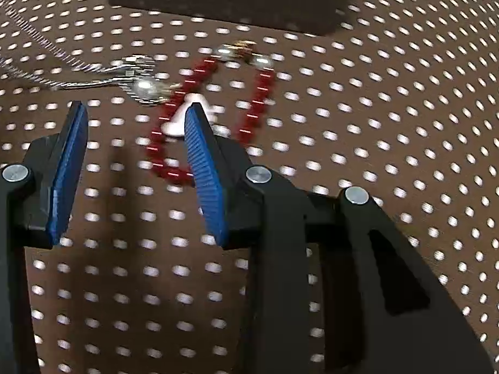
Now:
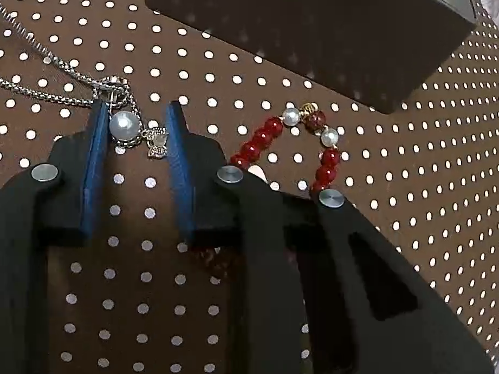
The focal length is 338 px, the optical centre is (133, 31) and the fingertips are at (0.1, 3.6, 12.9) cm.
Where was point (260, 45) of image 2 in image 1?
[198, 8]
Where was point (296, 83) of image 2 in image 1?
[232, 29]
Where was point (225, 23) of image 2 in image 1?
[168, 0]
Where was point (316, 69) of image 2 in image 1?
[250, 14]
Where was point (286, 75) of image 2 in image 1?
[223, 25]
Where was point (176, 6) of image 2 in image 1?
out of view
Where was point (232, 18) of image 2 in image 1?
out of view
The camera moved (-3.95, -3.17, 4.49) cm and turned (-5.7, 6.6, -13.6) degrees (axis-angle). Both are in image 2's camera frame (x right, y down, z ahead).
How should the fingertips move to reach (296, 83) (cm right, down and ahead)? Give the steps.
Match in image 1: (232, 29)
Lens distortion: too large to triangulate
Estimated depth ≈ 13.7 cm
Right of the camera ≈ 7.3 cm
Down from the camera ≈ 2.4 cm
Offset = (right, down, depth) − fingertips = (7.3, 2.4, 13.7) − (0.1, 3.6, 12.9) = (7.2, -1.2, 0.8) cm
Between the fingers? no
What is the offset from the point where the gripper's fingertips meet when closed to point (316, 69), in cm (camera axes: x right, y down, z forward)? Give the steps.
Match in image 1: (250, 14)
Lens distortion: too large to triangulate
Estimated depth ≈ 13.3 cm
Right of the camera ≈ 8.1 cm
Down from the camera ≈ 1.7 cm
Offset = (right, down, depth) − fingertips = (8.1, 1.7, 13.3) − (0.1, 3.6, 12.9) = (8.0, -1.9, 0.4) cm
Between the fingers? no
